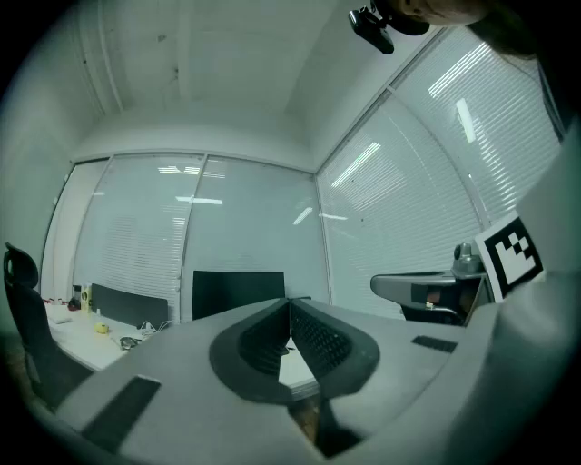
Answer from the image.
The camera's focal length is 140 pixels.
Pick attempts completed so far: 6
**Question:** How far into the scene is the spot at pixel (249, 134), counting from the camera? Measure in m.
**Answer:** 1.42

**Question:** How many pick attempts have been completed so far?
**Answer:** 6 pick attempts

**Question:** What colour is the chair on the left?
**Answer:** The chair is black.

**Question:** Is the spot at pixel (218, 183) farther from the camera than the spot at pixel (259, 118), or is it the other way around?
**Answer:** spot at pixel (259, 118)

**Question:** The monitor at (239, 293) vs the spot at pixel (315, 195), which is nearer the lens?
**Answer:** monitor at (239, 293)

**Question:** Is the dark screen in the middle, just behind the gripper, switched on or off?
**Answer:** It looks off.

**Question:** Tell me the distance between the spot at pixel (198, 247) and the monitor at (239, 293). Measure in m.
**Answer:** 0.50

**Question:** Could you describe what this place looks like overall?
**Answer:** It's an office-like room with big glass partitions, many of them backed by blinds, and ceiling lights reflected in the glass. On the left there's a dark chair by a white desk with small items on it, and a dark screen stands near the middle. A gripper with dark, textured fingers fills the foreground.

